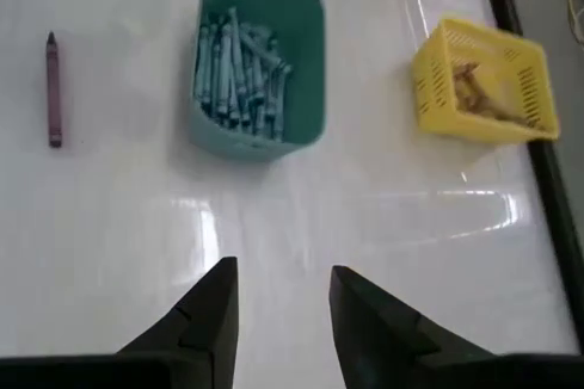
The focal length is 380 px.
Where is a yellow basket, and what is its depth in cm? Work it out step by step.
Position in the image: (510, 73)
Edges: (412, 70), (551, 93)
Size in pixels = √((551 − 412)² + (93 − 70)²) = 141 px
Physical size ≈ 15.9 cm
Depth = focal length × physical size ÷ size in pixels = 380 × 15.9 ÷ 141 = 42.9 cm
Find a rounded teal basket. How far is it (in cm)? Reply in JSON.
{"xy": [302, 18], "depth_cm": 34.1}
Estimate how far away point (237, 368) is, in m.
0.29
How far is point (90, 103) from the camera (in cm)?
29.4
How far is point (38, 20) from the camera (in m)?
0.29
